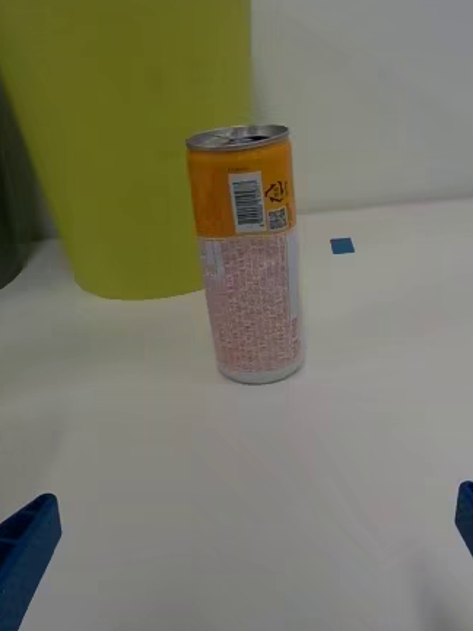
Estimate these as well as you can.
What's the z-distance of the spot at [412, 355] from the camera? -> 0.334 metres
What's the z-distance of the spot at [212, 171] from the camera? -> 0.271 metres
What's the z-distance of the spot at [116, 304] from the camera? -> 0.447 metres
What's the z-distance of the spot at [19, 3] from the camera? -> 0.354 metres
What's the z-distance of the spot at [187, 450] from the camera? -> 0.281 metres
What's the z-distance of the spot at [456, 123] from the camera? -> 0.560 metres
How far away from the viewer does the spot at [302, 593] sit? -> 0.202 metres
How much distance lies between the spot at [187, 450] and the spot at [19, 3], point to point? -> 0.284 metres
